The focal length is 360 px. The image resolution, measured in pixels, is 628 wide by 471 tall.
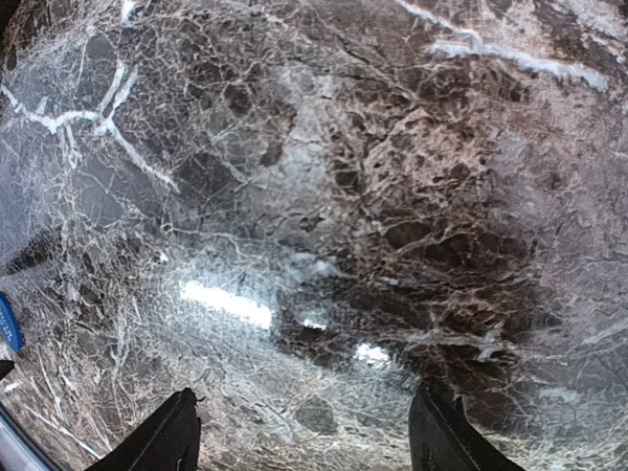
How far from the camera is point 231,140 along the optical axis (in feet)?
0.338

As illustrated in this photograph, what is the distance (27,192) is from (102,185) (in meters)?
0.076

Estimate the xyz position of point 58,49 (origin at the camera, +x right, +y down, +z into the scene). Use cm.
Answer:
(-12.2, -8.9, 12.5)

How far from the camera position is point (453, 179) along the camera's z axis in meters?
0.084

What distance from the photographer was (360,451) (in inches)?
4.41

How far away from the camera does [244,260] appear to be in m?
0.110

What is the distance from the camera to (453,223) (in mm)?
87

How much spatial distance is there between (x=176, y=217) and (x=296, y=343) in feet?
0.192

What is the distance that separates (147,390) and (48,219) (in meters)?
0.100

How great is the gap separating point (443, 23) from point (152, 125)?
0.320ft

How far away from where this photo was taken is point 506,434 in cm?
9.2

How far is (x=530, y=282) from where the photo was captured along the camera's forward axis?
0.270 ft

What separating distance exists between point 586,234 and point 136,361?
0.579 feet

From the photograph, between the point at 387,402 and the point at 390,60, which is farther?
the point at 387,402

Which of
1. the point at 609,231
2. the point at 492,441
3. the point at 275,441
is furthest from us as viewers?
the point at 275,441

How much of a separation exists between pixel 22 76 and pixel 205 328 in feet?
0.570

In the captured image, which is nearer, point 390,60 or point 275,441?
point 390,60

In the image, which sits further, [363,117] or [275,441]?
[275,441]

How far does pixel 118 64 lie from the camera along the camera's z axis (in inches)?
4.45

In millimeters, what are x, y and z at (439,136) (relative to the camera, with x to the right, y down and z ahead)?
(31, -24, 83)

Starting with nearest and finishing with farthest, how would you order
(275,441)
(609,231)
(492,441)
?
(609,231) → (492,441) → (275,441)

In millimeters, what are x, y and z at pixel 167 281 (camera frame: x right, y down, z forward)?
(-54, 17, 125)

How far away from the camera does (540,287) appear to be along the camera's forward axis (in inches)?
3.20
